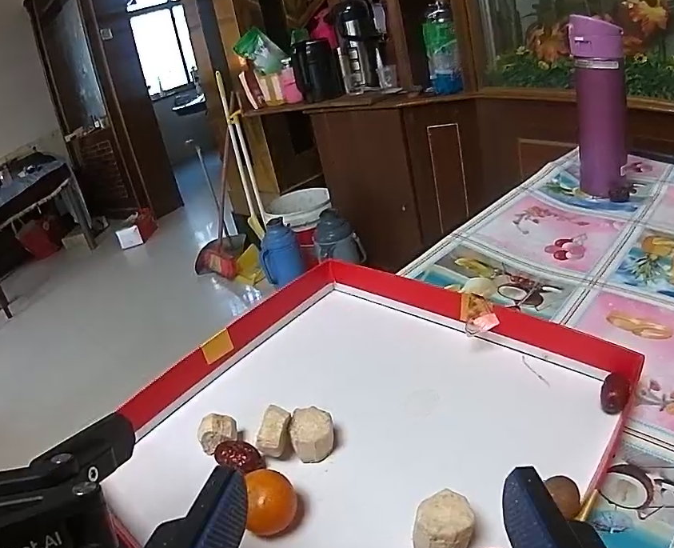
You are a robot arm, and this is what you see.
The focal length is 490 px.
1. Would you say the purple bottle or the point at (349,368) is farther from the camera?
The purple bottle.
2. For this photo, is the point at (304,449) or the point at (45,140) closer to the camera?
The point at (304,449).
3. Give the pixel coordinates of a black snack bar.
Can't see any black snack bar.
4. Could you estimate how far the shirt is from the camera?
Can't see any shirt.
5. Which has more distance from the camera: the point at (538,356) or the point at (395,130)?
The point at (395,130).
